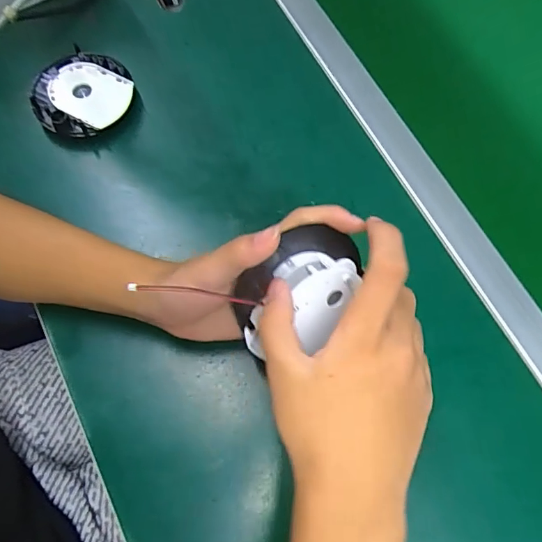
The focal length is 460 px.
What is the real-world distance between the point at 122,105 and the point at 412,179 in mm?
297

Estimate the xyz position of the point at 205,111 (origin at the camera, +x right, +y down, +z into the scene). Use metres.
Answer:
(-0.067, -0.162, 0.469)

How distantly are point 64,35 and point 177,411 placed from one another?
1.275 ft

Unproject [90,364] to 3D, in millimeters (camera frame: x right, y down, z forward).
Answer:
(-149, 77, 381)

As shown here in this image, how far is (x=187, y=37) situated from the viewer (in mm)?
521

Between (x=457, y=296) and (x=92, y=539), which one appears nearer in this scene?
(x=457, y=296)

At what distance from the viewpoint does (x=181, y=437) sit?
1.221 feet

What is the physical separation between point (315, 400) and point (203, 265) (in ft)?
0.353

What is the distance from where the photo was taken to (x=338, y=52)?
49.9 cm

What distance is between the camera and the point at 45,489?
483 millimetres

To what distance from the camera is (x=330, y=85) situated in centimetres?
48.4

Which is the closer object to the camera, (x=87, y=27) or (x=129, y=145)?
(x=129, y=145)

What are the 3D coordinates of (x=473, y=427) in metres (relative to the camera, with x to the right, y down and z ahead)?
(0.162, 0.125, 0.371)

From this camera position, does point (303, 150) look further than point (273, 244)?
Yes

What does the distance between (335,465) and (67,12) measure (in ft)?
1.729

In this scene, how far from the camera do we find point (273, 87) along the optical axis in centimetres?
48.5

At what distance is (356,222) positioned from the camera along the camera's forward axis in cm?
29.8

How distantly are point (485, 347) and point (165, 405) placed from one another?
275 mm

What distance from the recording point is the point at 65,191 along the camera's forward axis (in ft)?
1.517

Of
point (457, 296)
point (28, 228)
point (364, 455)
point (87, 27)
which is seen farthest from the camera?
point (87, 27)

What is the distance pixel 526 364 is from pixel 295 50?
39.1cm

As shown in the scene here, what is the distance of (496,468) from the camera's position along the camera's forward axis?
35.9 centimetres

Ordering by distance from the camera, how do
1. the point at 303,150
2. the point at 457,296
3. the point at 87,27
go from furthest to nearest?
the point at 87,27
the point at 303,150
the point at 457,296
